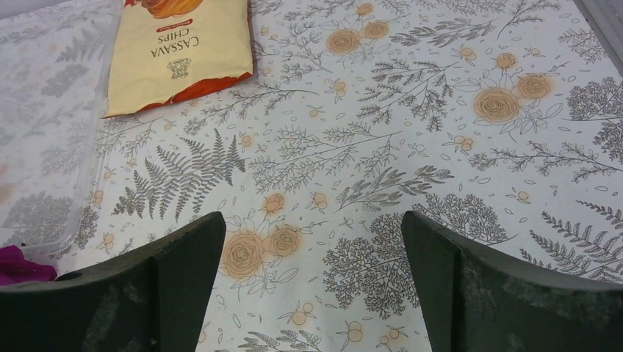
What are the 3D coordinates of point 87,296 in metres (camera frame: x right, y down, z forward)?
(-0.044, 0.023, 0.061)

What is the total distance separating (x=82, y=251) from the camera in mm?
332

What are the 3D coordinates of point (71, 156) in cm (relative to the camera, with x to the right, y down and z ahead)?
(-30.1, -2.9, 38.9)

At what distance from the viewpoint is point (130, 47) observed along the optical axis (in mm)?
407

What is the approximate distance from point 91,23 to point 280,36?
32.7 centimetres

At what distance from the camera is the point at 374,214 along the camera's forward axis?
0.286m

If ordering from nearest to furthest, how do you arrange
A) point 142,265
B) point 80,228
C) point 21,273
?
1. point 142,265
2. point 21,273
3. point 80,228

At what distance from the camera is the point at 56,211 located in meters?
0.360

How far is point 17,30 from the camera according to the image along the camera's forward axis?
52.6cm

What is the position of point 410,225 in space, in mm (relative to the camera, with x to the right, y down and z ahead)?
(43, 20, 141)

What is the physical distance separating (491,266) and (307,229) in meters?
0.220

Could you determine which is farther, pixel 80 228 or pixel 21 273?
pixel 80 228

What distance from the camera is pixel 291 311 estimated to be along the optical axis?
0.268m

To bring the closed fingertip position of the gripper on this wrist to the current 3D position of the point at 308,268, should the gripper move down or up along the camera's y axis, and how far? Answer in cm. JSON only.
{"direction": "down", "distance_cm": 6.0}

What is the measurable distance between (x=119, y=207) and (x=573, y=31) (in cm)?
50.8

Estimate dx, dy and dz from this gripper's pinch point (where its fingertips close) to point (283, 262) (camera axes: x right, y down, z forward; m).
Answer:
(-0.027, 0.057, 0.136)

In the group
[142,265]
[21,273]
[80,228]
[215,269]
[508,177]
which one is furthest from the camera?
[80,228]

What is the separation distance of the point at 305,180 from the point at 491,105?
19.4 cm

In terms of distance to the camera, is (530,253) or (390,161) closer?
(530,253)

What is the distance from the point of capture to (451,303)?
9.8 cm

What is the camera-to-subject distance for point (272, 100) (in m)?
0.360

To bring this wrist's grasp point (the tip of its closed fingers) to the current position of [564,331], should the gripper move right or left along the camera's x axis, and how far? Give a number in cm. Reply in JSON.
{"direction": "right", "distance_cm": 4.5}

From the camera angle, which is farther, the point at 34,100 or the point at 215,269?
the point at 34,100

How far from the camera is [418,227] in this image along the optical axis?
5.08 inches

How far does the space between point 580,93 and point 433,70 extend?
133mm

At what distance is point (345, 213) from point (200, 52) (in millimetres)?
269

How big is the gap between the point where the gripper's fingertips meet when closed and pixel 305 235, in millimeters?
146
